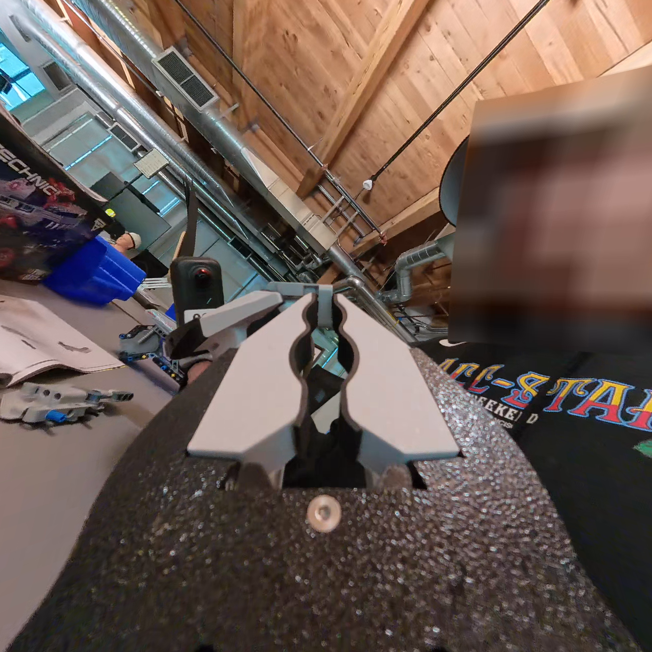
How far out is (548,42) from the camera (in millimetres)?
1737

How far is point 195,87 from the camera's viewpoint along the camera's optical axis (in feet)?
10.598

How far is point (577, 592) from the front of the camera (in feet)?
0.145

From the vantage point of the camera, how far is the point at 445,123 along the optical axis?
8.122 feet

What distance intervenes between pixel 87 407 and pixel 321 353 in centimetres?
159.1

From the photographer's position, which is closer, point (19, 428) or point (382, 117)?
point (19, 428)

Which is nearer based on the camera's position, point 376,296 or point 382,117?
point 382,117

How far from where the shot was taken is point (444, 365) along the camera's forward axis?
13.55 inches

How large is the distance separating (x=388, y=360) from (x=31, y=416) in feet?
0.728

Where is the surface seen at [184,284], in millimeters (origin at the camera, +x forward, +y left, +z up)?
(256, 133, 39)

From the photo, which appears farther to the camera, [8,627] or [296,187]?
[296,187]

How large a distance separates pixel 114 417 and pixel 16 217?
23.7 cm

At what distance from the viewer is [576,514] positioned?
156 millimetres

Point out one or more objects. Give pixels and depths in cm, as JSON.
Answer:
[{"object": "grey sub-assembly", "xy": [53, 400], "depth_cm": 19.3}, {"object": "table", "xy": [70, 494], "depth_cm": 15.2}]

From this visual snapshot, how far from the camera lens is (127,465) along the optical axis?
0.201 ft

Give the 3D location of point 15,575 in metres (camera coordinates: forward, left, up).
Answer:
(0.106, 0.121, -0.097)

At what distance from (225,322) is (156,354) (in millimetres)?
304

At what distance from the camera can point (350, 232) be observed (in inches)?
180.31
